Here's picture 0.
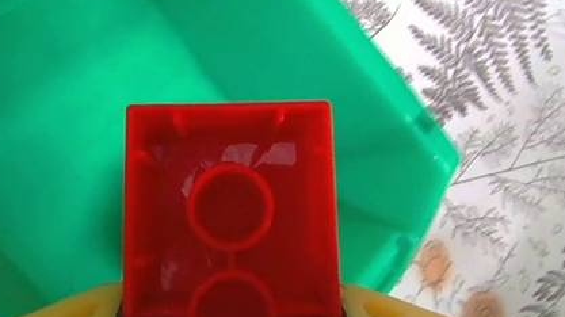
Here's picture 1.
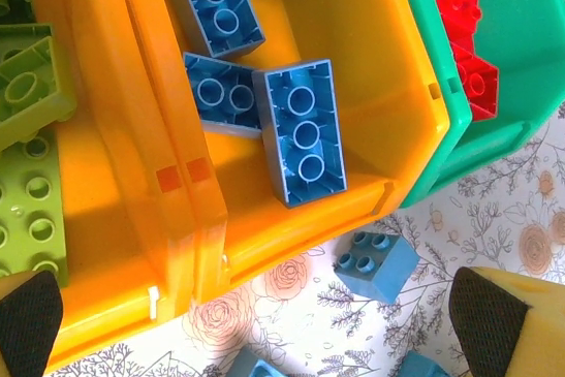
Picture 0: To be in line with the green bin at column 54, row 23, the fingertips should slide 6.4 cm to the left.
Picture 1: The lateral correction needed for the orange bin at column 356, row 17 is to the right.
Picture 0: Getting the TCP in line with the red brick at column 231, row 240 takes 0.0 cm to the left and 2.2 cm up.
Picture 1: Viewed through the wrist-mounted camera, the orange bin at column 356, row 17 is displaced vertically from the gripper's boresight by 4.1 cm up.
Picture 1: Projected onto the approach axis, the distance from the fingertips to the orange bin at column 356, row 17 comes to 13.2 cm.
